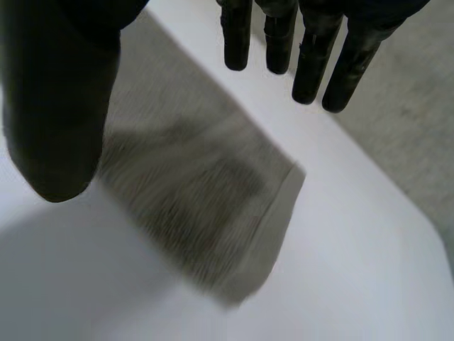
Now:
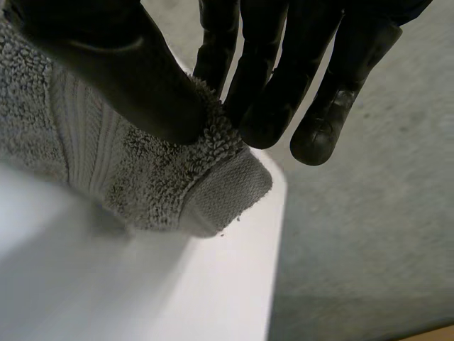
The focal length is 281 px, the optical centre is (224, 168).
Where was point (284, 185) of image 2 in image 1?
[440, 242]
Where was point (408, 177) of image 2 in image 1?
out of view
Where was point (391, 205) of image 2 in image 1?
out of view
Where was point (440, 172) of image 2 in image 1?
out of view
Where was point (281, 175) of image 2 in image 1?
[434, 230]
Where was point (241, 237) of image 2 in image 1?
[422, 315]
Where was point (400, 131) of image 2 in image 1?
out of view
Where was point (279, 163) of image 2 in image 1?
[430, 216]
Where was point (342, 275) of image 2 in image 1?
out of view
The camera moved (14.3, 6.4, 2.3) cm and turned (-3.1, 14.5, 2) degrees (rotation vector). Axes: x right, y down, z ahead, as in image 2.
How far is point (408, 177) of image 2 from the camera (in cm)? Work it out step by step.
In image 1: out of view, so can't triangulate
Estimated depth: about 57.6 cm
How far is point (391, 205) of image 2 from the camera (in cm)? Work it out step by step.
In image 1: out of view, so can't triangulate
Estimated depth: about 60.9 cm
